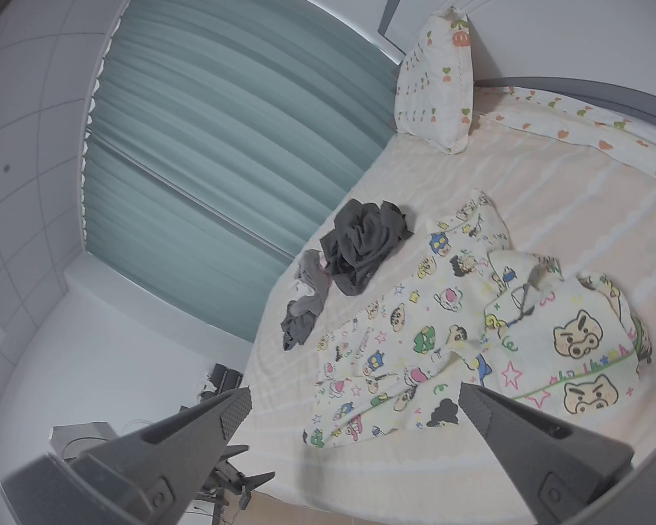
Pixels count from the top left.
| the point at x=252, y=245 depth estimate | 196 cm. |
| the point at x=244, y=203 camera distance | 175 cm. |
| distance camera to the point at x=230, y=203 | 175 cm. |
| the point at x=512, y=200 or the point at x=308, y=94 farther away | The point at x=308, y=94. |
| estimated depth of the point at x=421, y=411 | 24 cm. |
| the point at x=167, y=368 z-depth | 212 cm. |
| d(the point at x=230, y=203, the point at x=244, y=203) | 13 cm. |
